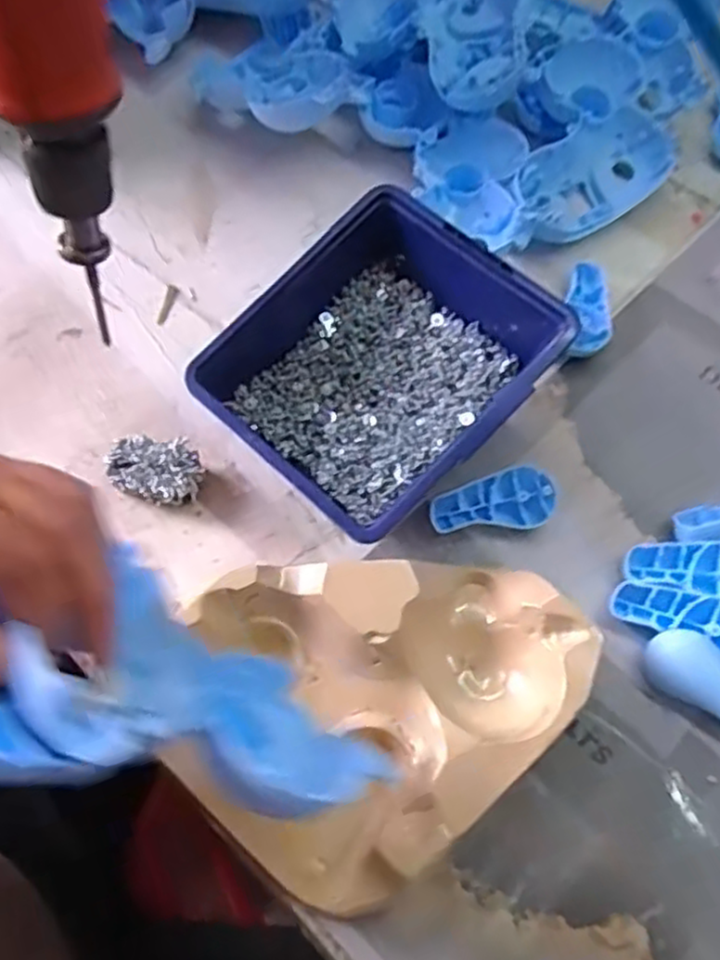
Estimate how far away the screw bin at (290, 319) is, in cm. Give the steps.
Edges: (281, 476), (499, 257)
True span ≈ 17.6 cm
Apparent span = √((499 - 281)² + (476 - 257)²) = 309 px
Focal length ≈ 730 px
Depth = focal length · true span / apparent span = 730 · 17.6 / 309 = 41.6 cm
